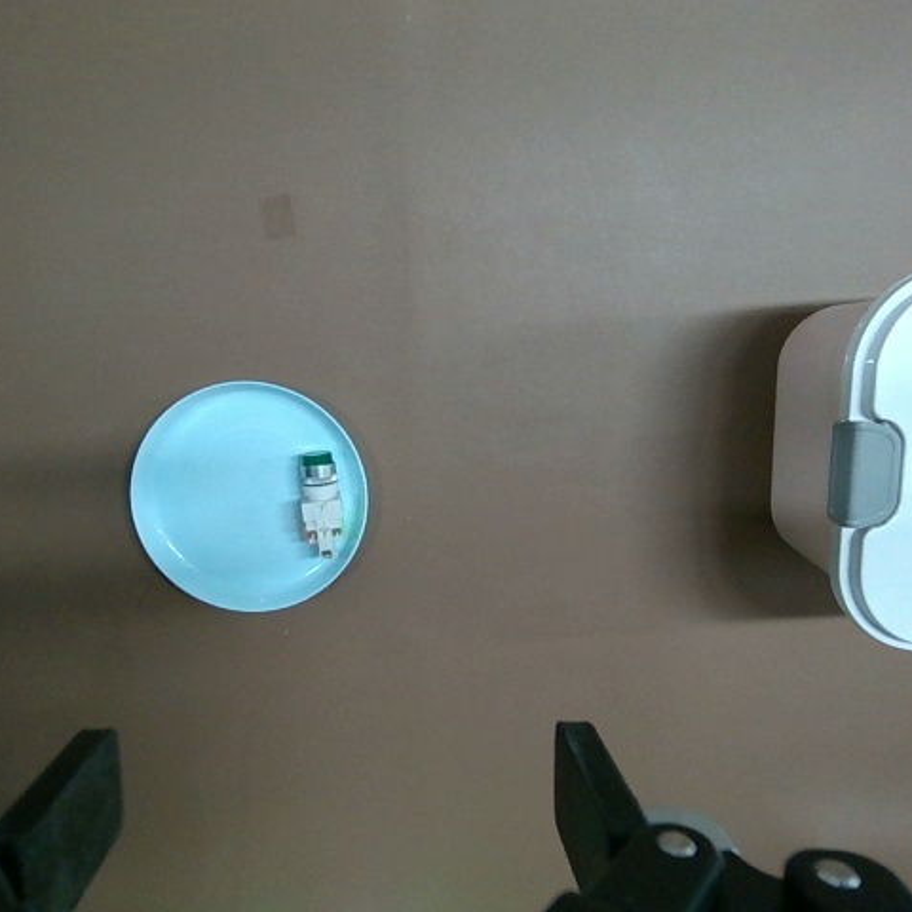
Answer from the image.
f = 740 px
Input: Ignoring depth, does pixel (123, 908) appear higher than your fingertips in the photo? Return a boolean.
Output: False
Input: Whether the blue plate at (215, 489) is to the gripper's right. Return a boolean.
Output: False
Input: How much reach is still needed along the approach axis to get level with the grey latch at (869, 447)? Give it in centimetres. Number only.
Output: 27.3
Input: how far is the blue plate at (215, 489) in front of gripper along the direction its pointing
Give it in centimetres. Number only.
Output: 42.0
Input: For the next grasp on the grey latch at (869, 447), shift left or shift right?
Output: right
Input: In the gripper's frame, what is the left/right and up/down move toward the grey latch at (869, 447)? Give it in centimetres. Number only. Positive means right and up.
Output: [29.4, 4.9]
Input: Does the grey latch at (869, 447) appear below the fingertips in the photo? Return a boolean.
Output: False
